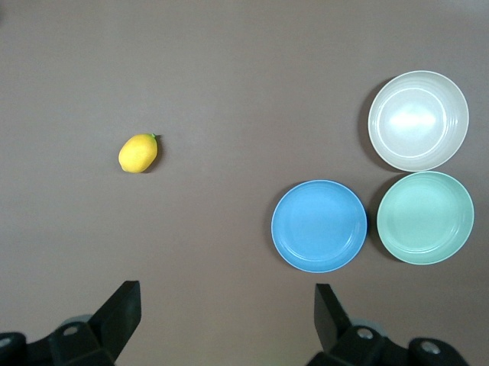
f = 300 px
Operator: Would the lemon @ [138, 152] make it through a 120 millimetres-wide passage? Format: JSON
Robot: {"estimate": true}
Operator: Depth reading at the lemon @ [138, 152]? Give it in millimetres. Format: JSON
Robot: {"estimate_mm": 572}
